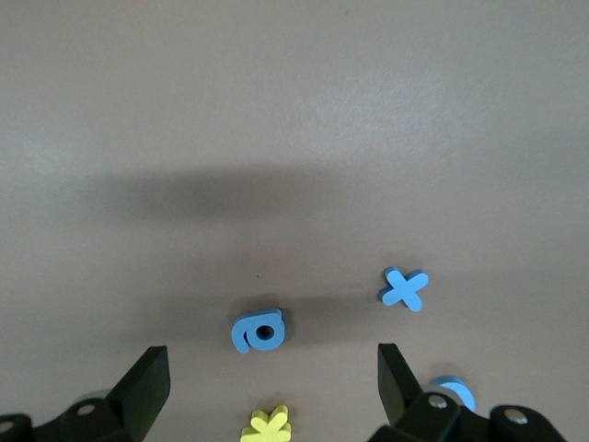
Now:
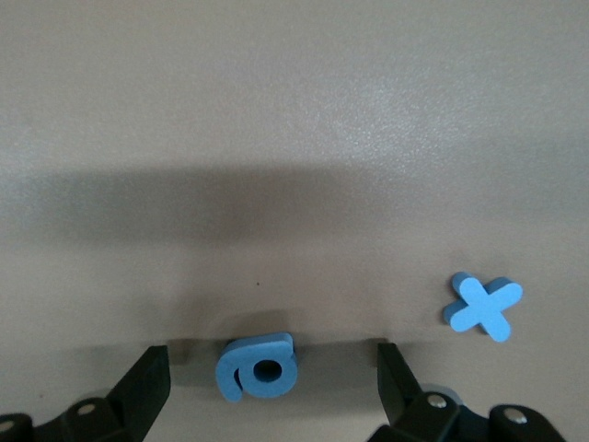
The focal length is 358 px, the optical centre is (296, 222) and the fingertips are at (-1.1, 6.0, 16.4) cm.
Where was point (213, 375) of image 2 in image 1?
[230, 336]
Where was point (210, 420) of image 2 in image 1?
[228, 366]
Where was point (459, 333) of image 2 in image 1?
[389, 306]
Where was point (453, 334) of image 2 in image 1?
[385, 307]
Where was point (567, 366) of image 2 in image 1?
[461, 327]
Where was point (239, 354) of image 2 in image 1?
[246, 322]
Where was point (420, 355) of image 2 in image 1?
[366, 321]
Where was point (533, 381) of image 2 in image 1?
[439, 337]
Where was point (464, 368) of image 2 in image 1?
[393, 329]
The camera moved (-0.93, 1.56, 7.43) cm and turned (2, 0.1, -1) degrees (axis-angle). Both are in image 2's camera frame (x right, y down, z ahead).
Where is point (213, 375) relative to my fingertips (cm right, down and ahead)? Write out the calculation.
Match in image 1: (230, 336)
Lens distortion: small
Without the rotation = (230, 336) rotated by (-2, -0.1, 1) degrees = (226, 349)
Shift in y = 349 - 375 = -26 px
Pixels from centre = 349 - 222 = 127 px
Depth = (focal length * move down - pixels from centre * move ahead) / shift = (358 * 1.56 - 127 * 7.43) / (-26) = (558.48 - 943.61) / (-26) = -385.13 / (-26) = 14.8 cm
Right of the camera = (x - centre x) * depth / focal length = (213 - 296) * 14.8 / 358 = -3.4 cm
Down from the camera = (y - centre y) * depth / focal length = (375 - 222) * 14.8 / 358 = 6.3 cm
Offset = (right, down, depth) - fingertips = (-3.4, 6.3, 14.8) - (-1.1, 6.0, 16.4) = (-2.3, 0.3, -1.6) cm
Between the fingers? maybe
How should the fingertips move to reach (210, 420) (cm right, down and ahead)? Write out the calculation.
Match in image 1: (228, 366)
Lens distortion: small
Without the rotation = (228, 366) rotated by (-2, -0.1, 1) degrees = (224, 380)
Shift in y = 380 - 420 = -40 px
Pixels from centre = 380 - 222 = 158 px
Depth = (focal length * move down - pixels from centre * move ahead) / shift = (358 * 1.56 - 158 * 7.43) / (-40) = (558.48 - 1173.94) / (-40) = -615.46 / (-40) = 15.4 cm
Right of the camera = (x - centre x) * depth / focal length = (210 - 296) * 15.4 / 358 = -3.7 cm
Down from the camera = (y - centre y) * depth / focal length = (420 - 222) * 15.4 / 358 = 8.5 cm
Offset = (right, down, depth) - fingertips = (-3.7, 8.5, 15.4) - (-1.1, 6.0, 16.4) = (-2.6, 2.5, -1.0) cm
Between the fingers? no
